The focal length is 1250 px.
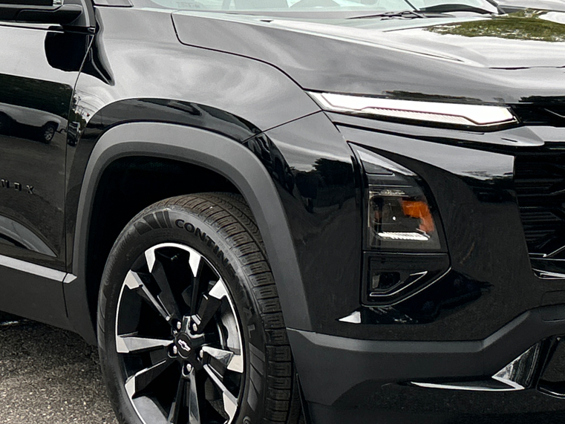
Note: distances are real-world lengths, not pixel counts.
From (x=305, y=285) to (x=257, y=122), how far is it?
17.4 inches

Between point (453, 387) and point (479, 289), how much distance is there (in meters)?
0.26

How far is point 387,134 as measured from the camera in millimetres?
3080

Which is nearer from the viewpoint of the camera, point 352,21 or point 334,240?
point 334,240

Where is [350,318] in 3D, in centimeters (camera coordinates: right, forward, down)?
(17, 311, 26)

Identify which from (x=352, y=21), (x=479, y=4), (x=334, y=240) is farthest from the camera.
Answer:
(x=479, y=4)

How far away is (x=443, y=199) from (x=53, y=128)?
1.33 meters

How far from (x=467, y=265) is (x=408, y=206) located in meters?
0.20

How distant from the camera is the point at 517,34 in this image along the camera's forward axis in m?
3.78

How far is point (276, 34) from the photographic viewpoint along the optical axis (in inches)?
134

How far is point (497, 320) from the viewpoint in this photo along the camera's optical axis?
310cm

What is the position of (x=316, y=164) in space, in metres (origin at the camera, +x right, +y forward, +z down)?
(0.09, 3.11, -0.12)

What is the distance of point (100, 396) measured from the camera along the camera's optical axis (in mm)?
4368

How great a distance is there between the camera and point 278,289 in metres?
3.24

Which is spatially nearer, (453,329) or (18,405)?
(453,329)

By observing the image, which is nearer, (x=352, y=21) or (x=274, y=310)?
(x=274, y=310)

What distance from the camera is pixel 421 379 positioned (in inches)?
124

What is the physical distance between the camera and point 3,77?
155 inches

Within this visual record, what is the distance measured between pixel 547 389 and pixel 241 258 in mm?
845

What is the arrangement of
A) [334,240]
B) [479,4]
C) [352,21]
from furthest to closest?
[479,4] → [352,21] → [334,240]

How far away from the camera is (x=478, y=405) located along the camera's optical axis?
3164 mm

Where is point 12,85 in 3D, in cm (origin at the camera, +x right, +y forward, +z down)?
(-86, 391, -40)

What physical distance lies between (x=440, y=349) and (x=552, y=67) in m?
0.82
